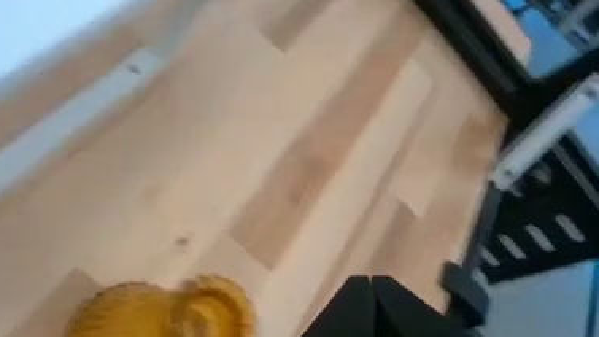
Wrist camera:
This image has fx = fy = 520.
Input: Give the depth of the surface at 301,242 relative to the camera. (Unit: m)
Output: Around 0.363 meters.
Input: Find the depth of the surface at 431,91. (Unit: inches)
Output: Around 21.5 inches.
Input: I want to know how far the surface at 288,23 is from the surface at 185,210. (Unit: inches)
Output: Around 8.2 inches.
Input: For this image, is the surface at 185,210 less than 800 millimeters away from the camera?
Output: Yep.
